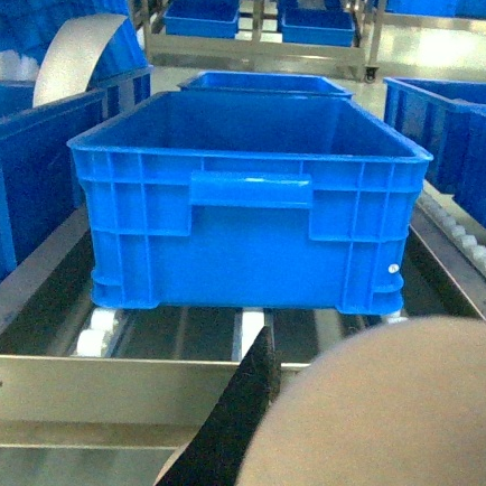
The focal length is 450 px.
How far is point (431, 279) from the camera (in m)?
0.54
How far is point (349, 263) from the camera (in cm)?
41.9
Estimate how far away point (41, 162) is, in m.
0.52
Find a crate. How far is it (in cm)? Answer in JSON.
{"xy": [246, 196], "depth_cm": 37.1}
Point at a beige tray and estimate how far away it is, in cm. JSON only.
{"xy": [442, 408], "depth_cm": 6.1}
